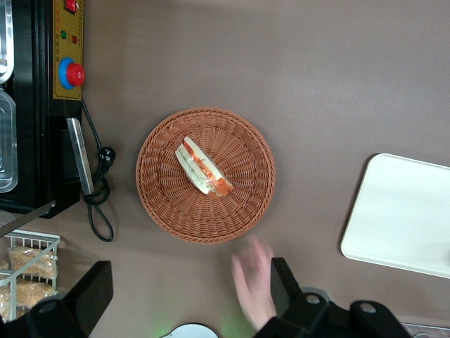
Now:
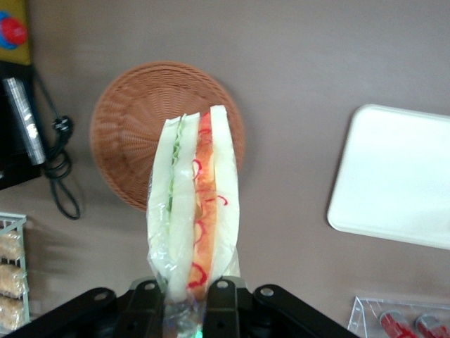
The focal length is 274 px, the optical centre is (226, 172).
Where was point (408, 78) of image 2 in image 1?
[416, 131]
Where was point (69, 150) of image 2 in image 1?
[108, 177]
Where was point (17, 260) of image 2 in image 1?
[50, 279]
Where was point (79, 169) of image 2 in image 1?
[116, 195]
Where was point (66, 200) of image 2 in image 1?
[101, 223]
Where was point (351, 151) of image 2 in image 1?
[364, 190]
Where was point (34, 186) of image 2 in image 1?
[70, 209]
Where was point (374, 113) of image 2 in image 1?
[387, 160]
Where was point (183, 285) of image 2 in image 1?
moved
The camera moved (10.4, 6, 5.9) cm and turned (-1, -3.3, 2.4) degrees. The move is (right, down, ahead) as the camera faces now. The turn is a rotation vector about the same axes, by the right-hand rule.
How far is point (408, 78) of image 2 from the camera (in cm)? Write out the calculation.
Same point in image 1: (416, 131)
Lens distortion: small
Without the rotation = (416, 131) rotated by (1, 3.3, -2.4) degrees = (439, 116)
Parallax in y = 116 − 78 = 38 px
Pixels from centre = 116 − 172 = -56 px
Depth = (focal length × move down − pixels from centre × move ahead) / parallax = (274 × 6 − (-56) × 5.9) / 38 = (1644 − (-330.4)) / 38 = 1974.4 / 38 = 52.0 cm
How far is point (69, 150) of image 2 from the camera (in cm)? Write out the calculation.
Same point in image 1: (108, 177)
Lens distortion: small
Without the rotation = (108, 177) rotated by (1, 3.3, -2.4) degrees = (127, 177)
Parallax in x = 127 − 69 = 58 px
Pixels from centre = 127 − 226 = -99 px
Depth = (focal length × move right − pixels from centre × move ahead) / parallax = (274 × 10.4 − (-99) × 5.9) / 58 = (2849.6 − (-584.1)) / 58 = 3433.7 / 58 = 59.2 cm
